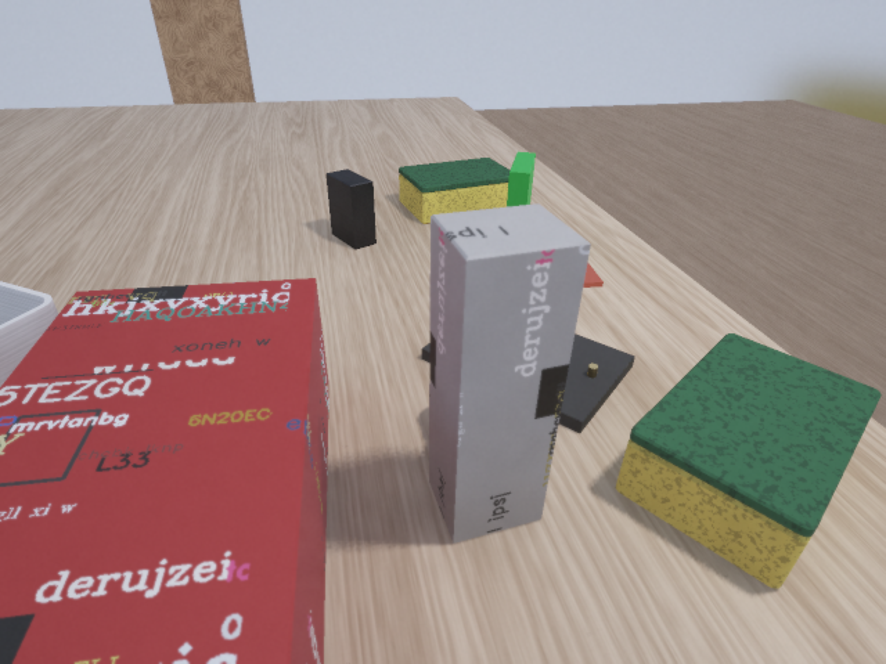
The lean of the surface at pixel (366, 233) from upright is 0 degrees.
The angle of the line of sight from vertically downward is 57 degrees.
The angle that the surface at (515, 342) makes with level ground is 90 degrees.
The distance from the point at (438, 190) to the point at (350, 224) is 0.095 m.
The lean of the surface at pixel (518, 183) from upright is 0 degrees.
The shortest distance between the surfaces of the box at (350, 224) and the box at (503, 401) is 0.262 m.
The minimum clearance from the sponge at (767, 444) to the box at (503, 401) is 0.040 m.
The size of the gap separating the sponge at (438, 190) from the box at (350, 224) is 0.058 m.
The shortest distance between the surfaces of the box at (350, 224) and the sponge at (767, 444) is 0.287 m.
